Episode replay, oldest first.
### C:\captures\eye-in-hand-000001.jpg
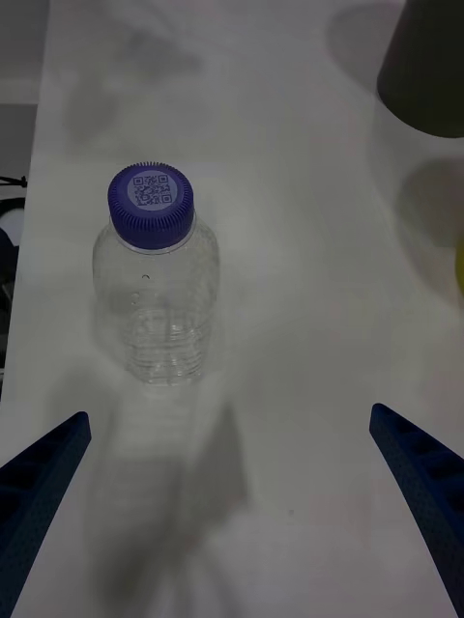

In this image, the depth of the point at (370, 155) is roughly 44.4 cm.
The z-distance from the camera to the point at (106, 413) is 29.8 cm.
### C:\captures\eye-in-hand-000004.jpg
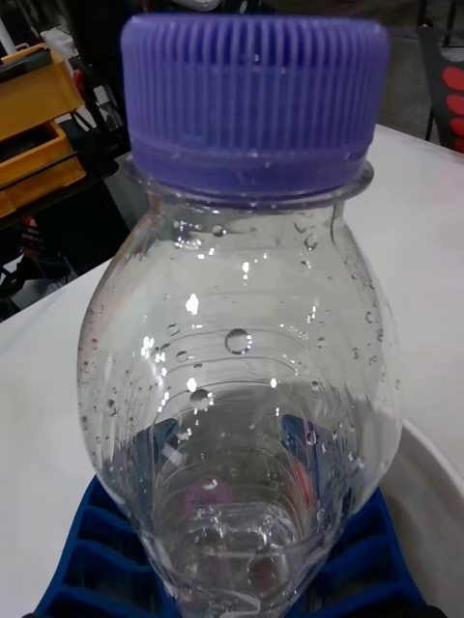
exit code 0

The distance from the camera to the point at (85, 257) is 130.3 cm.
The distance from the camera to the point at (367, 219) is 69.1 cm.
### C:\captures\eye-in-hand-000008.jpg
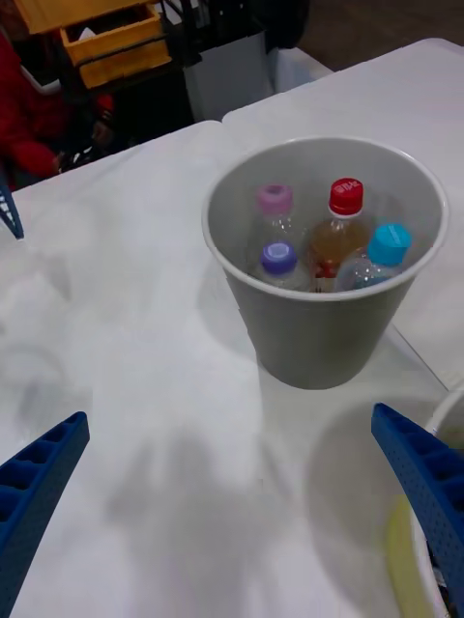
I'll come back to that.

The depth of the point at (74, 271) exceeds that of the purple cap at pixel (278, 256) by 32.3 cm.
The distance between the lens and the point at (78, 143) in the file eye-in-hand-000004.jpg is 110.4 cm.
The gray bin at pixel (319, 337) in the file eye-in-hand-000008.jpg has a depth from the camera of 33.5 cm.
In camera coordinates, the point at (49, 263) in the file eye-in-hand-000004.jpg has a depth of 158.4 cm.
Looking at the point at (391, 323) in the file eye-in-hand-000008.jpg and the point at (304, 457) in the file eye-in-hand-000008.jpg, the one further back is the point at (391, 323) in the file eye-in-hand-000008.jpg.
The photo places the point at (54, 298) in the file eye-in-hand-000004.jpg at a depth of 71.8 cm.
